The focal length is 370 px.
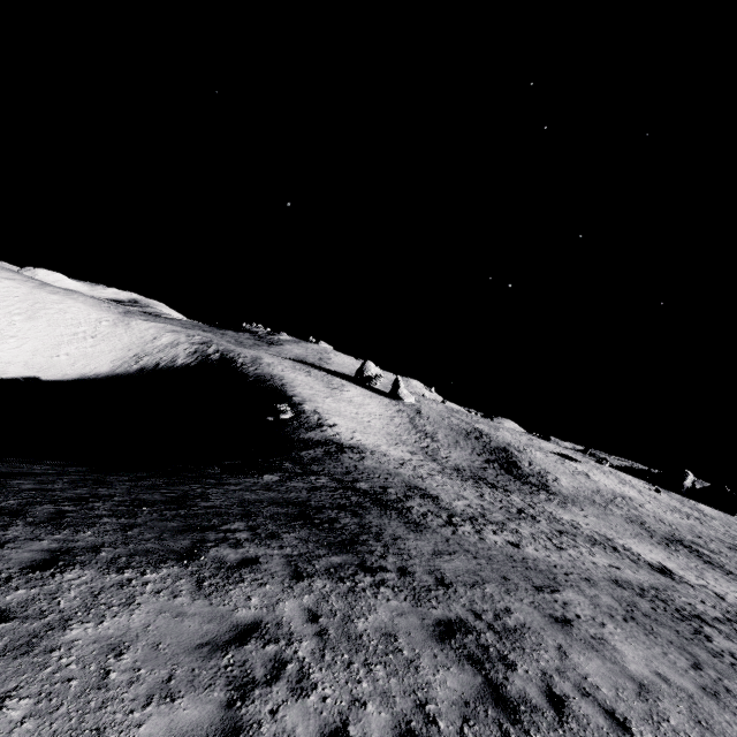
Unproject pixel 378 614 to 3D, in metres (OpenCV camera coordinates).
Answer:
(0.18, 4.62, 6.93)

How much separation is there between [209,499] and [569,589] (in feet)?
41.3

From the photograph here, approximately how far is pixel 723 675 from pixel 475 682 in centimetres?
835

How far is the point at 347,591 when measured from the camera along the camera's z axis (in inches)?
293

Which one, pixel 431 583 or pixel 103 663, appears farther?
pixel 431 583

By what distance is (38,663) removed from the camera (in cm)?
386

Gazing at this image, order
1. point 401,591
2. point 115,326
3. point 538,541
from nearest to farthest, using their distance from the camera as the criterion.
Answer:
1. point 401,591
2. point 538,541
3. point 115,326

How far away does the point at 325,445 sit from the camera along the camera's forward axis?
123 ft

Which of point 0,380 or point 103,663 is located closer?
point 103,663

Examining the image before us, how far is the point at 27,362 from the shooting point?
63312 mm

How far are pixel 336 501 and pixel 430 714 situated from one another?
39.7 feet

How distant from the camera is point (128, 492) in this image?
35.3 feet

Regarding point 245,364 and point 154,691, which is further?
point 245,364

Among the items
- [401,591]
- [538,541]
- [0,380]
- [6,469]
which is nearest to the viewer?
[401,591]

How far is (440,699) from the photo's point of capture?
5156 mm

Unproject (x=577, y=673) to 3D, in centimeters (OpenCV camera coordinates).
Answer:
(400, 582, 705)

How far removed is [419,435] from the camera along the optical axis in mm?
71812

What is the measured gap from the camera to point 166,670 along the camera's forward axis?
4258 millimetres

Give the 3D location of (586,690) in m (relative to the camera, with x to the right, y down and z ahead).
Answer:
(3.87, 5.71, 6.54)

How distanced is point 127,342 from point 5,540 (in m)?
81.7

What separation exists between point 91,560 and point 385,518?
37.3 feet

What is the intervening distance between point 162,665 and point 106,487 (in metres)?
8.28

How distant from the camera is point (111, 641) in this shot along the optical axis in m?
4.42
